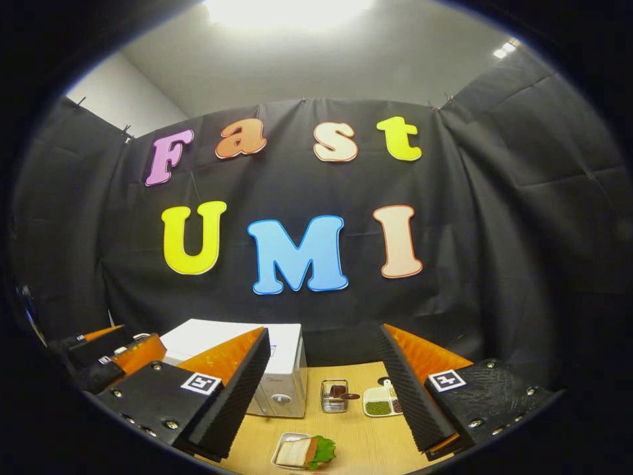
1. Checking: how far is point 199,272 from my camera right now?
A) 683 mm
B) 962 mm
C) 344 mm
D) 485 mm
A) 683 mm
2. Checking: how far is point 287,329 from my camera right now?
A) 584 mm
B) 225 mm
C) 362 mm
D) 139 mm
A) 584 mm
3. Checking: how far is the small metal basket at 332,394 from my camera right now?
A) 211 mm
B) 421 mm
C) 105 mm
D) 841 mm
B) 421 mm
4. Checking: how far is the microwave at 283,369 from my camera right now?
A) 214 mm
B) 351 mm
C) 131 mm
B) 351 mm
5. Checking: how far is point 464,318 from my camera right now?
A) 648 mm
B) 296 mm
A) 648 mm
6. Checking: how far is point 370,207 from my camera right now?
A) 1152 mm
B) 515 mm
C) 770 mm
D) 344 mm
C) 770 mm
